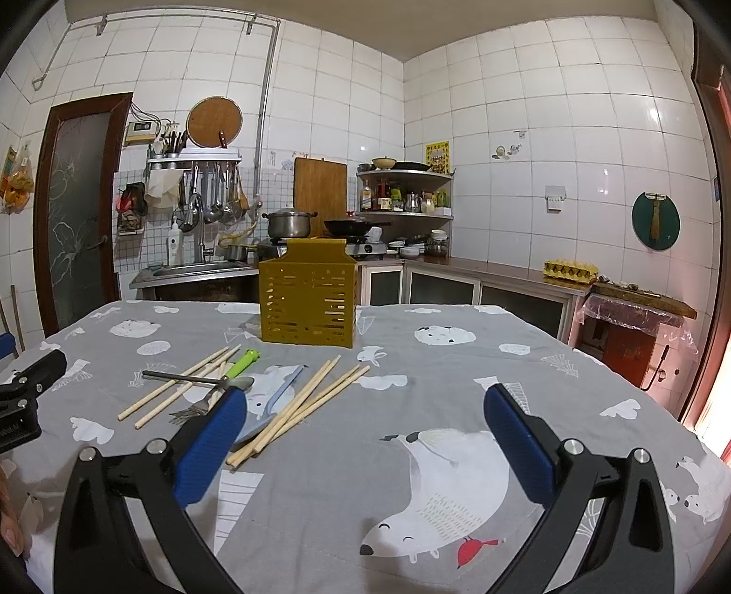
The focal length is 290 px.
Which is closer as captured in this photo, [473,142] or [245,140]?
[245,140]

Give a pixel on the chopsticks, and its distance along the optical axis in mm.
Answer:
(306, 406), 280 mm

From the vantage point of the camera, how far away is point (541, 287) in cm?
112.3

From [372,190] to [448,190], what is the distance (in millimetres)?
604

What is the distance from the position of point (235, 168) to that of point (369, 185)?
1.071m

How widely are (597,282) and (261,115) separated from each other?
2.264 meters

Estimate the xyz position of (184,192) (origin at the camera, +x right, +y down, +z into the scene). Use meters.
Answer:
(-1.053, -0.612, 1.354)

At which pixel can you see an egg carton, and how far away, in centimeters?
[570,271], 123.5 centimeters

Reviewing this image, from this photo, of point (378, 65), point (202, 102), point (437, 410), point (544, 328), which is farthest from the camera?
point (378, 65)

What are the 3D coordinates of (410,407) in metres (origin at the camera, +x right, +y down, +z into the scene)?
(0.049, 0.118, 0.290)

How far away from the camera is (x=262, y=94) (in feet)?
4.977

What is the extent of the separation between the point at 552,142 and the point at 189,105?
2.320 meters

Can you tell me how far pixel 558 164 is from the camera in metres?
1.383

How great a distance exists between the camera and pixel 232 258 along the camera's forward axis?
156.1 cm

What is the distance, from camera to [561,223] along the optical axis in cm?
145.9

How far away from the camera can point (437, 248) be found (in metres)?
2.130

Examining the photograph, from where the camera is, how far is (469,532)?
5.26 inches

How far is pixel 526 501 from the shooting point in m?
0.149

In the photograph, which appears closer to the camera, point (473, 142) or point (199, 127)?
point (199, 127)
